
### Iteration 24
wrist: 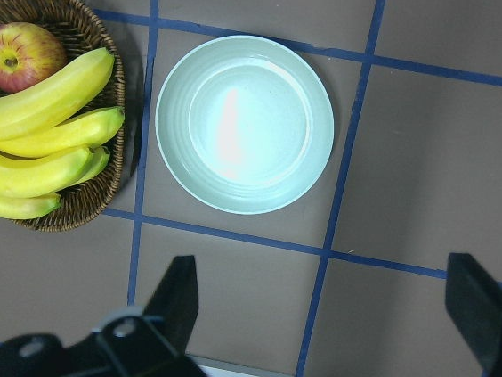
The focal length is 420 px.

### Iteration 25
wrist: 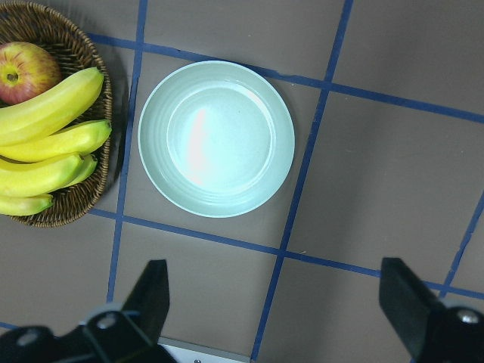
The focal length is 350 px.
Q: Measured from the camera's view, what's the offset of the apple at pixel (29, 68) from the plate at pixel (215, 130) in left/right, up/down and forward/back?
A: 20.0 cm to the left, then 5.9 cm up, then 6.6 cm back
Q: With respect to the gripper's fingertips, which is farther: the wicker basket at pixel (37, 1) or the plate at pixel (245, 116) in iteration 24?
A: The wicker basket
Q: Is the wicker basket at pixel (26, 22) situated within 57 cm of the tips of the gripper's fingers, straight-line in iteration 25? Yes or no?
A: Yes
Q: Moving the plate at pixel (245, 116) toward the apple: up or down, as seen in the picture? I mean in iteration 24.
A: Up
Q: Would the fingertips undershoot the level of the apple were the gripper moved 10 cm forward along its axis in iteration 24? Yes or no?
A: Yes
